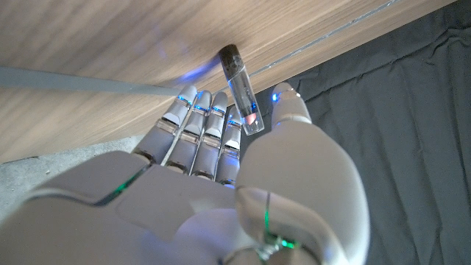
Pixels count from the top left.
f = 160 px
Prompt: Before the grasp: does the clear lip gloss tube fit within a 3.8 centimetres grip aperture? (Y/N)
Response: Y.

